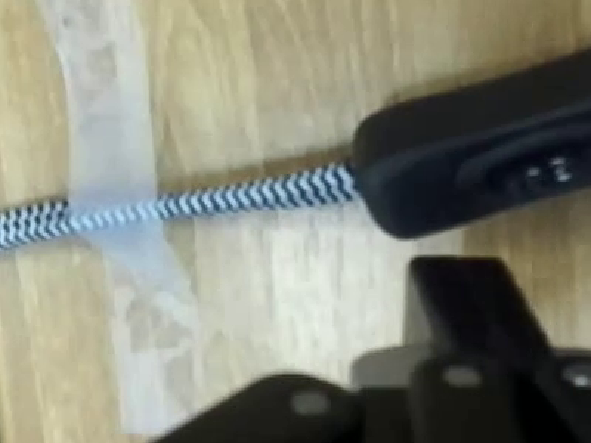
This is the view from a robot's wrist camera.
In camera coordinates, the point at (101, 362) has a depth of 20.8 cm.
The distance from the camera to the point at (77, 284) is 20.3 cm.
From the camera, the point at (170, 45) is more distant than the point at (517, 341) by 4.5 cm.
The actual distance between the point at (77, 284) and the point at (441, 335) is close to 8.5 cm.
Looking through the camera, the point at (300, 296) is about 19.2 cm away.
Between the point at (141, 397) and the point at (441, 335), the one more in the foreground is the point at (441, 335).
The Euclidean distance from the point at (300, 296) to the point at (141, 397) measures 4.0 cm.
